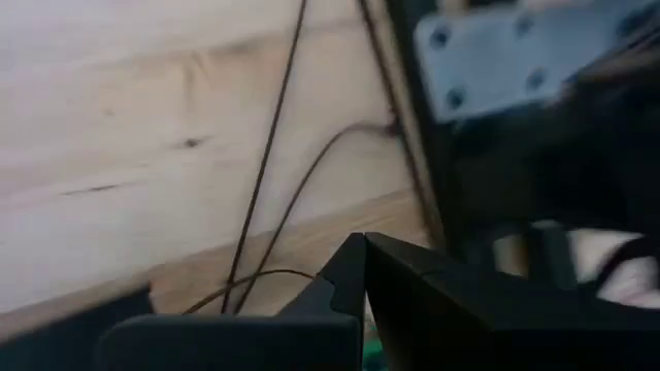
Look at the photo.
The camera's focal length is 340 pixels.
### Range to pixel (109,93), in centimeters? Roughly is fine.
14 centimeters

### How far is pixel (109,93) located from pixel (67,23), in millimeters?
32 millimeters

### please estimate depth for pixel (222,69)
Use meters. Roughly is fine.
0.16 meters

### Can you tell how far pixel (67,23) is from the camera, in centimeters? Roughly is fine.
14 centimeters

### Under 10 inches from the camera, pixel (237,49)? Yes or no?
Yes

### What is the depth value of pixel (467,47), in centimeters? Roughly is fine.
17 centimeters

